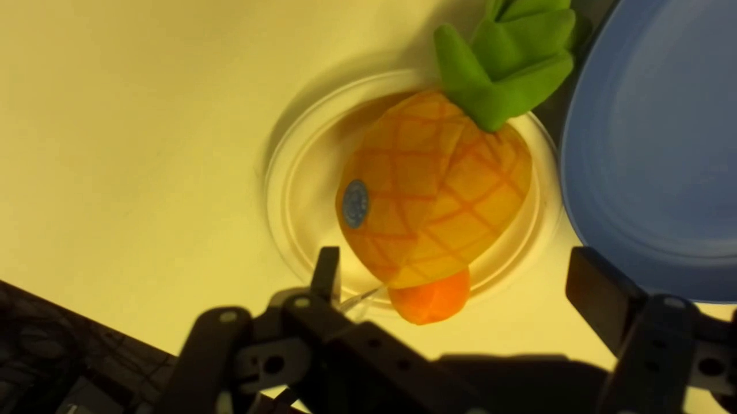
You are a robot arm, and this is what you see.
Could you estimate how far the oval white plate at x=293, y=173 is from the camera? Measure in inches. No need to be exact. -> 10
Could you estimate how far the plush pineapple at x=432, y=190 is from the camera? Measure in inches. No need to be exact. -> 7
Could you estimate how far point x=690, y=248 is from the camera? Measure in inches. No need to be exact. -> 11
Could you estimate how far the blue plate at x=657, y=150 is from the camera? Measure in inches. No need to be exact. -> 10
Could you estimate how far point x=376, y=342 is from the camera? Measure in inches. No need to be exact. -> 4
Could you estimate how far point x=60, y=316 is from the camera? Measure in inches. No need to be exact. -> 57
